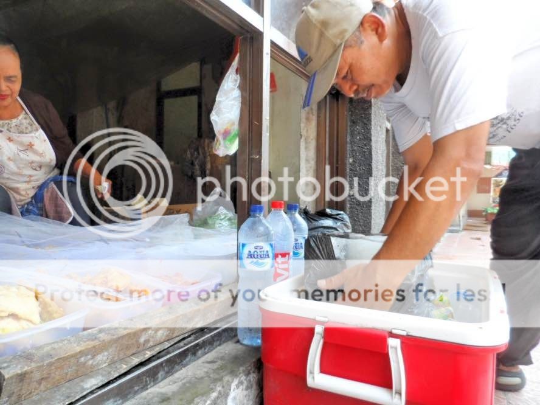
Comparing how far the bottle of drinking water at (x=253, y=273) and the clear plastic container at (x=117, y=298) are from the camera, the nearer is the clear plastic container.
The white plastic bag at (x=227, y=112) lies at roughly 56.4 inches from the camera.
From the clear plastic container at (x=117, y=298) to the white plastic bag at (x=227, y=112) it is 26.4 inches.
